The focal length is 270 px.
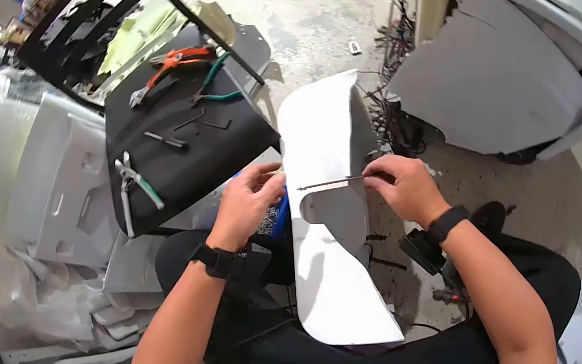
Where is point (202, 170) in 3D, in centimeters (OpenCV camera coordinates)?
(-15.6, -2.1, 46.0)

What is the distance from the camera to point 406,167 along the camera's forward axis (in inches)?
12.49

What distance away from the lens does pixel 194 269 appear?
0.293 metres

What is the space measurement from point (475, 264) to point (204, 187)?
1.430 ft

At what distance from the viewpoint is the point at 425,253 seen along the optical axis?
12.66 inches

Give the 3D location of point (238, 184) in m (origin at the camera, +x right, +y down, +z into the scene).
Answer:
(-0.067, 0.003, 0.343)

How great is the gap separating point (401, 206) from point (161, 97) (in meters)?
0.532

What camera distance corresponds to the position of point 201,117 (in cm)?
49.7

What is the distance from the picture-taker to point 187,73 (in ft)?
1.722

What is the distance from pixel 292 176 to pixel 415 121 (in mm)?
546

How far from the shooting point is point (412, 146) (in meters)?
0.800

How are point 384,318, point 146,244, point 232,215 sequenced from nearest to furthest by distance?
point 232,215, point 384,318, point 146,244

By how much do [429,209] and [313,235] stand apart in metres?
0.193

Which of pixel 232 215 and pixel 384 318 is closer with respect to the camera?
pixel 232 215

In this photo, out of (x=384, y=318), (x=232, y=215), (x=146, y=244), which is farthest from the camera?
(x=146, y=244)

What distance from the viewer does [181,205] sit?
1.552 feet

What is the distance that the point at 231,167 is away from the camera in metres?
0.468

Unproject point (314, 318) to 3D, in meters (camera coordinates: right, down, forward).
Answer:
(0.039, 0.215, 0.388)

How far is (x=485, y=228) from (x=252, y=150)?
675 millimetres

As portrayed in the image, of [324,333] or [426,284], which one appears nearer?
[324,333]

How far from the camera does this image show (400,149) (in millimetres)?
814

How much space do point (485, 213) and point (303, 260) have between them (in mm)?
594
